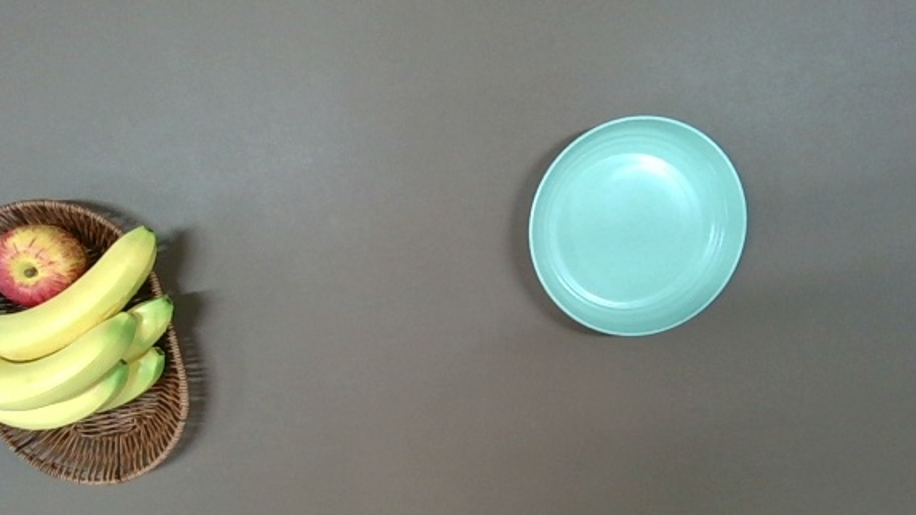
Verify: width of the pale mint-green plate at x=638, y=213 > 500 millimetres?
No
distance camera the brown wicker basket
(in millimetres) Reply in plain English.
I'd say 622 millimetres.
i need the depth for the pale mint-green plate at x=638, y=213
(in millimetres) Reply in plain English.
The camera is 580 millimetres from the pale mint-green plate at x=638, y=213.
